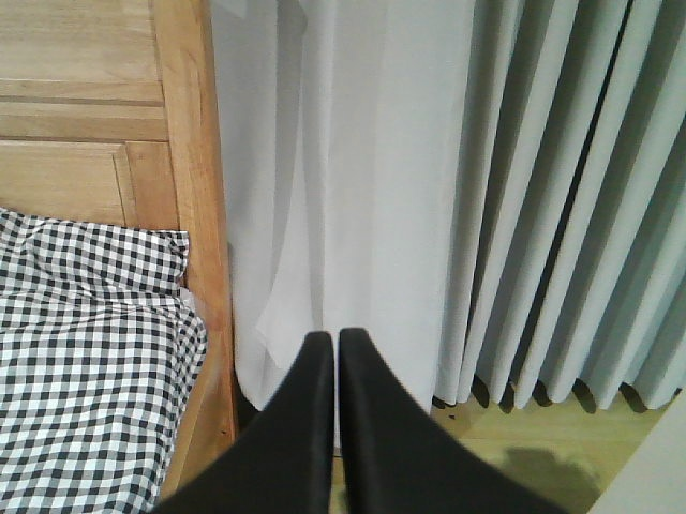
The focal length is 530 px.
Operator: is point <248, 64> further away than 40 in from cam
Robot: No.
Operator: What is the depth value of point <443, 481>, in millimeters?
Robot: 64
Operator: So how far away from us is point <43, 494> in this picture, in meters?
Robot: 0.534
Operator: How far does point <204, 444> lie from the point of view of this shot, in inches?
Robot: 33.4
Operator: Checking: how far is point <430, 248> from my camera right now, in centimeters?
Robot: 96.7
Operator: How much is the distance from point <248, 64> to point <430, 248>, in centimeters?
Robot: 44.9
